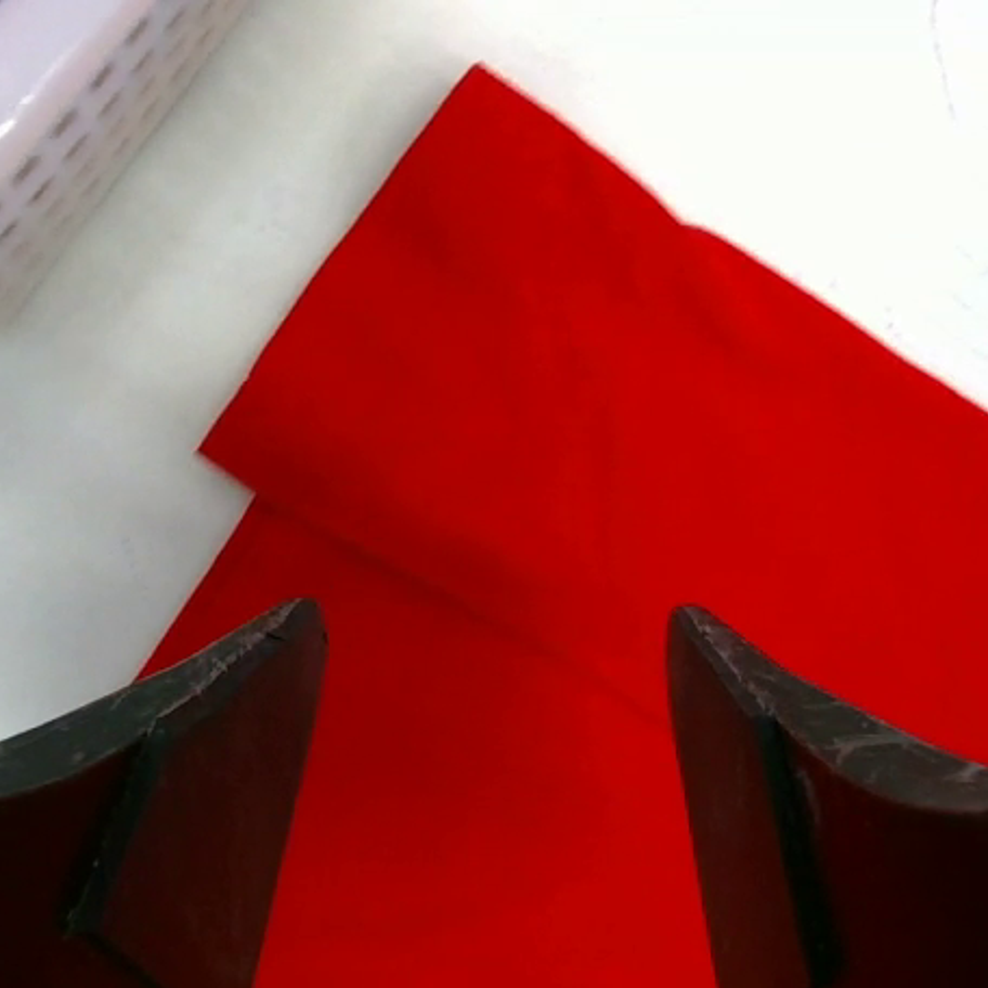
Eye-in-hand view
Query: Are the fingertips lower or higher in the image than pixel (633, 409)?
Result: In the image, the fingertips appear lower than pixel (633, 409).
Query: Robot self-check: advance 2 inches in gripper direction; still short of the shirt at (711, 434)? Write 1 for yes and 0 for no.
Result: 1
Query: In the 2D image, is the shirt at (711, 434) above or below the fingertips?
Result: In the 2D image, the shirt at (711, 434) is above the fingertips.
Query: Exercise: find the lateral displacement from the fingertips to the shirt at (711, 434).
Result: For the shirt at (711, 434): 0.056 meters right.
